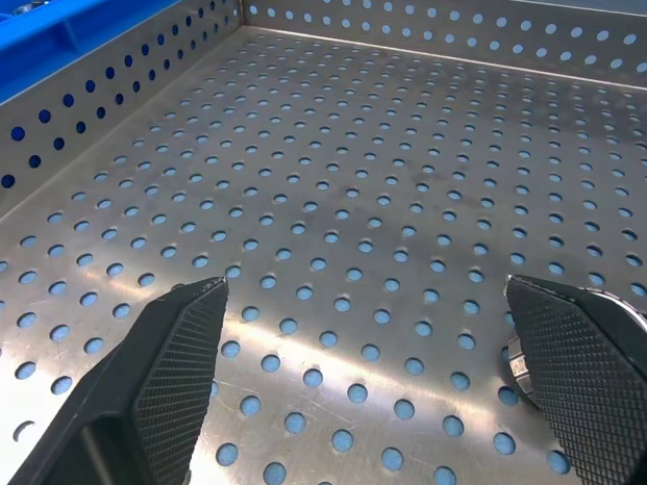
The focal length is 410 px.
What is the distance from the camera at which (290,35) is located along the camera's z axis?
34.5 cm

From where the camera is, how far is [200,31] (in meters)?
0.31

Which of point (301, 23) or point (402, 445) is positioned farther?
point (301, 23)

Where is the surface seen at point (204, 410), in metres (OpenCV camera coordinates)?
(-0.024, 0.034, 0.084)

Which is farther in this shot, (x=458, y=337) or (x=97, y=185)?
(x=97, y=185)

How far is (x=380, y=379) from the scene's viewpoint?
0.505 ft

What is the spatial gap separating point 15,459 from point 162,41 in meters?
0.25

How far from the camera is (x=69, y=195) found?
216mm

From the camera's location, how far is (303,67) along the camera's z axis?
31.0 centimetres

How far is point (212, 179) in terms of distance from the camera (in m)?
0.23

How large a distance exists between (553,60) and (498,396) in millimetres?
266

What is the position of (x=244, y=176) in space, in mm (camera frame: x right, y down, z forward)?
(-44, -37, 228)

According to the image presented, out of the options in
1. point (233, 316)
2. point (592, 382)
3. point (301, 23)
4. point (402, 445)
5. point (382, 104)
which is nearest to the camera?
point (592, 382)

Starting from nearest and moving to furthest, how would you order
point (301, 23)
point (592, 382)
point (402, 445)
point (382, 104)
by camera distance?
1. point (592, 382)
2. point (402, 445)
3. point (382, 104)
4. point (301, 23)

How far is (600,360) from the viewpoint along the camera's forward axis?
6.9cm

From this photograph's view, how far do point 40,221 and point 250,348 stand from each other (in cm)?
13.2

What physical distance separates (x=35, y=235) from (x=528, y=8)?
33.8cm

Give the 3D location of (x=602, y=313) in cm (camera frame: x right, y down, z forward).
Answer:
(5.0, 1.3, 7.4)

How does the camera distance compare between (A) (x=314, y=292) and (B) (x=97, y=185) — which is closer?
(A) (x=314, y=292)

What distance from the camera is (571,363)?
7.7 centimetres

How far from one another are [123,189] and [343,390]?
15.7 centimetres

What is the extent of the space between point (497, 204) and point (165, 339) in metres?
0.19

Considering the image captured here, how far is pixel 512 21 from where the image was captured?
29.5 cm
